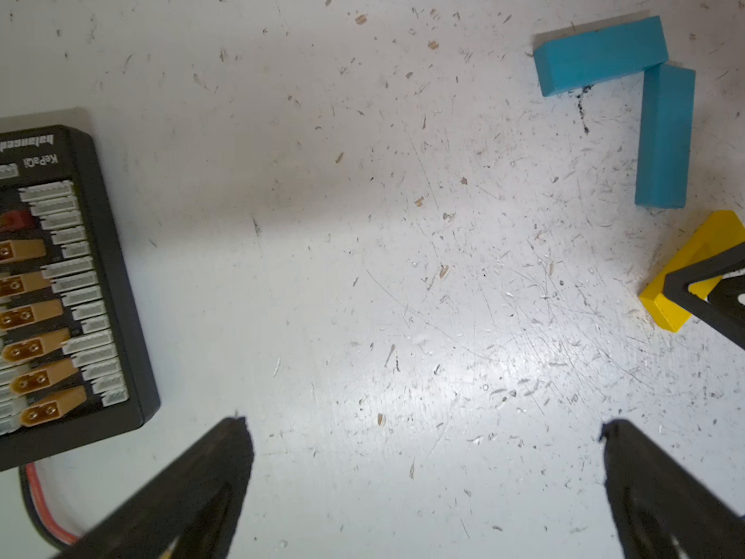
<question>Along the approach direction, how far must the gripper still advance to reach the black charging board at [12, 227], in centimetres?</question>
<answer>Around 8.9 cm to go.</answer>
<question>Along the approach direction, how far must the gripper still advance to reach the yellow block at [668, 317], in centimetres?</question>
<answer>Around 14.0 cm to go.</answer>
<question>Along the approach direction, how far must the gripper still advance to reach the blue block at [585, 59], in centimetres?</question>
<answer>Around 19.4 cm to go.</answer>
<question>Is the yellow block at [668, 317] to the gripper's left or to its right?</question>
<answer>Pretty sure it's right.</answer>
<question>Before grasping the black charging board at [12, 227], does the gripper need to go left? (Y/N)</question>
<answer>Y</answer>
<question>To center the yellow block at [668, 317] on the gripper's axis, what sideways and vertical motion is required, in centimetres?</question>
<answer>Go 17.0 cm to the right and 7.8 cm down.</answer>
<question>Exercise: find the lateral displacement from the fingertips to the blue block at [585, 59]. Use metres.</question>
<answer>About 0.103 m to the right, I think.</answer>
